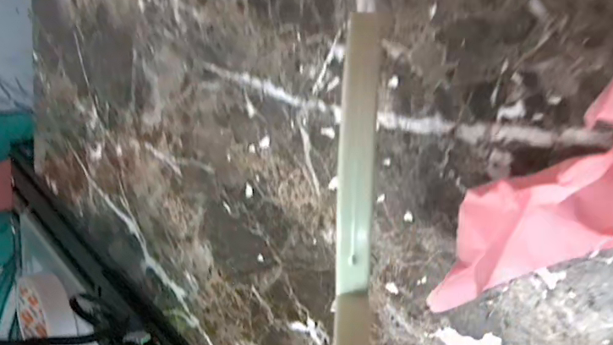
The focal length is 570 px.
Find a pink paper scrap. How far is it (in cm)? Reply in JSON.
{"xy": [533, 222], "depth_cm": 19.9}
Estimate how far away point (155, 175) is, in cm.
39.7
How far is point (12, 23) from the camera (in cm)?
54.7
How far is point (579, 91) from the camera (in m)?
0.189
